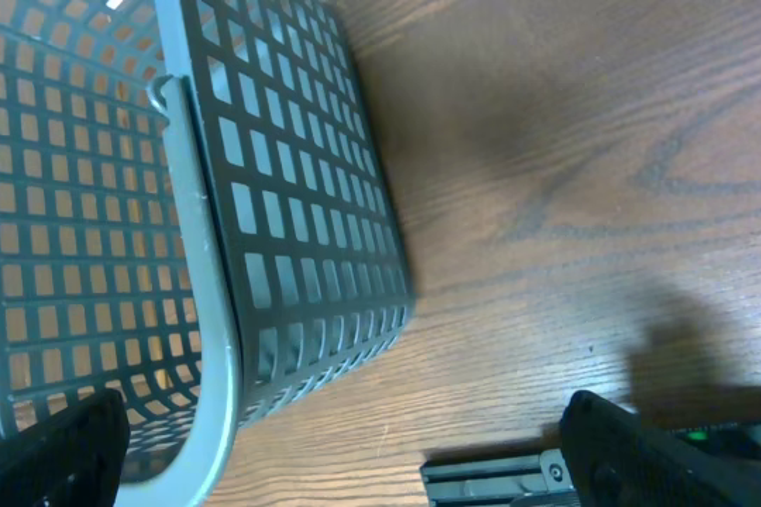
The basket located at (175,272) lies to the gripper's left.
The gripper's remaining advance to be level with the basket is thirty centimetres.
